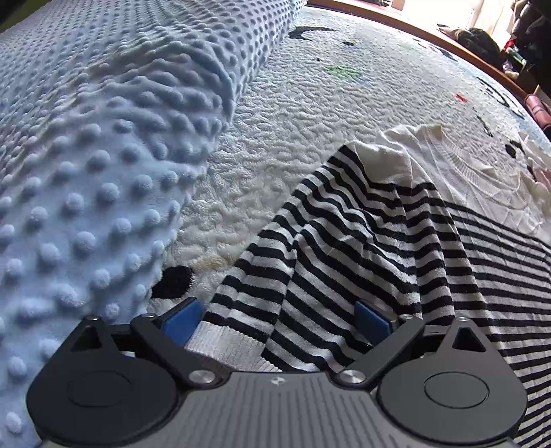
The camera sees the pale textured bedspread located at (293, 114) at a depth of 25.0 centimeters.
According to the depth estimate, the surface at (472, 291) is 16.2 centimeters from the camera.
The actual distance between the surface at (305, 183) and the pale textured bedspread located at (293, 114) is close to 10.6 centimeters.
